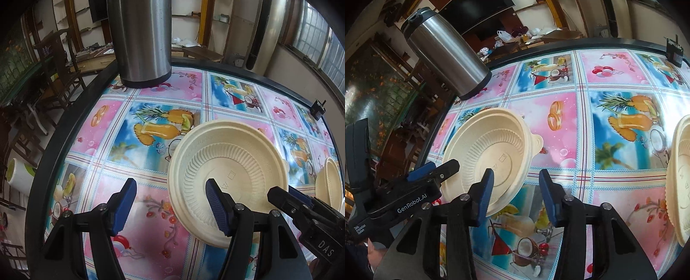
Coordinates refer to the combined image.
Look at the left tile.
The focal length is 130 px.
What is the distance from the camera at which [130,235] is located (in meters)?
0.124

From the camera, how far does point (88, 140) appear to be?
0.187 meters

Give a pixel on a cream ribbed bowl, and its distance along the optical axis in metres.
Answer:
(228, 164), 0.172 metres

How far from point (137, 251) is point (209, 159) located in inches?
5.94

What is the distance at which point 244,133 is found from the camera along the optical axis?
15.1 cm

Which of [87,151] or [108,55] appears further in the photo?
[108,55]

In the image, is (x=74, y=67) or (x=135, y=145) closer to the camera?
(x=135, y=145)

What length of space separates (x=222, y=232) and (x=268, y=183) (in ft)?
0.302

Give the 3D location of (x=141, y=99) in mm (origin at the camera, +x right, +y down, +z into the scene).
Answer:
(-57, -89, 238)

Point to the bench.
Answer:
(71,120)

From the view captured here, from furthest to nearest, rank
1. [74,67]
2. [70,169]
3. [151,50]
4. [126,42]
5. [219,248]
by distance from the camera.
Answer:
[74,67] → [151,50] → [126,42] → [70,169] → [219,248]

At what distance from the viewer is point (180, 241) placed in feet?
0.406

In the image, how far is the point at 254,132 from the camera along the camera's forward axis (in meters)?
0.146

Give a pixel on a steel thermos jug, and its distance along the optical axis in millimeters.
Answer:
(141, 41), 184 millimeters

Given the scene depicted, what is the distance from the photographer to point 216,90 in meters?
0.259

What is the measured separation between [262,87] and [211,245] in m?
0.394

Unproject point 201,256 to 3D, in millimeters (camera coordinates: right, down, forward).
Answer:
(36, 130, 112)

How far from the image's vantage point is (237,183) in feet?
0.519

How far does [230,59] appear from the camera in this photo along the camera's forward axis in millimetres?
1562

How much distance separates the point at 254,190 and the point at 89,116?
0.300m
